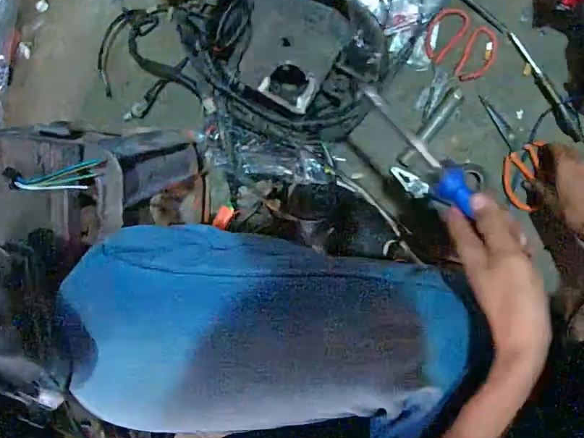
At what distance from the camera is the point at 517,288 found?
29.7 cm

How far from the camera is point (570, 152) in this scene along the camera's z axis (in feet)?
1.694

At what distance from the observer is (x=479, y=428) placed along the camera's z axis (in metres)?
0.305

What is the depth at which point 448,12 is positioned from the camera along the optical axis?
55.2 centimetres

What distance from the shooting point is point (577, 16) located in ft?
1.707

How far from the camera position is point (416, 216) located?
1.989 feet

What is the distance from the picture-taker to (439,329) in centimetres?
35.5

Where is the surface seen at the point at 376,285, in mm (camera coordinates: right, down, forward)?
(62, 50, 327)

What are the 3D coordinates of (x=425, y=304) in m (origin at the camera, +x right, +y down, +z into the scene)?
(0.108, 0.072, 0.353)

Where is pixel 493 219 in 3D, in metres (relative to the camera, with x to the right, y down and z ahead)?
(0.160, 0.001, 0.331)

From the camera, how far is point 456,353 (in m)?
0.361

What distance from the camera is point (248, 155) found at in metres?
0.608
